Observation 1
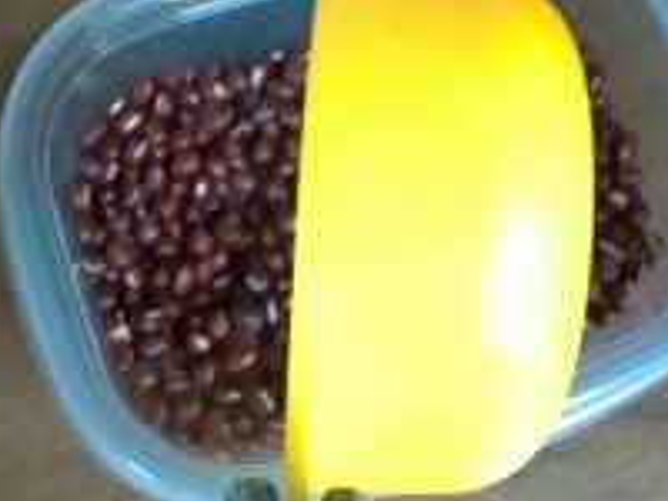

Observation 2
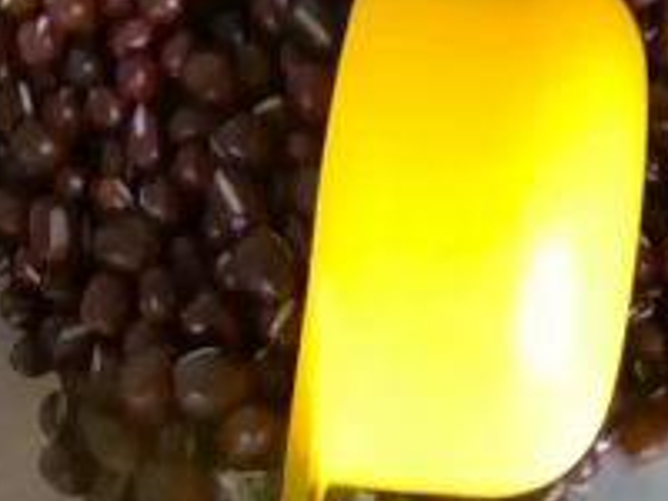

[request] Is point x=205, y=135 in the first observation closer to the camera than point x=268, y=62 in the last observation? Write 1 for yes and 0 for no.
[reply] 0
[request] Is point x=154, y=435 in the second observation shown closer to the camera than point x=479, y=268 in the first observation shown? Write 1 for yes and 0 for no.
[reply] 0
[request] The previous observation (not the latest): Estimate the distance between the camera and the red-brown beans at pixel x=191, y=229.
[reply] approx. 10 inches
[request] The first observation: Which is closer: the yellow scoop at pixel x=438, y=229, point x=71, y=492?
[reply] the yellow scoop at pixel x=438, y=229
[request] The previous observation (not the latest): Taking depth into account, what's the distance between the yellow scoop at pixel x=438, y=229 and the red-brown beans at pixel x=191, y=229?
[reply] approx. 7 inches
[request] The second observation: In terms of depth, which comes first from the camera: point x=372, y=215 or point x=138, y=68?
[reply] point x=372, y=215
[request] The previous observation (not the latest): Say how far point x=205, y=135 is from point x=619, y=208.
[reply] approx. 4 inches
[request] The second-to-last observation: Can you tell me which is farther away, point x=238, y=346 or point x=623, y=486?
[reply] point x=623, y=486
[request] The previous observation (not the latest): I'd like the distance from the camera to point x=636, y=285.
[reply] approx. 10 inches
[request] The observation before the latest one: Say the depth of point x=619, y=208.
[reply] approx. 10 inches
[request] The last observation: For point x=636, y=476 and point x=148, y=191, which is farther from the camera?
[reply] point x=636, y=476
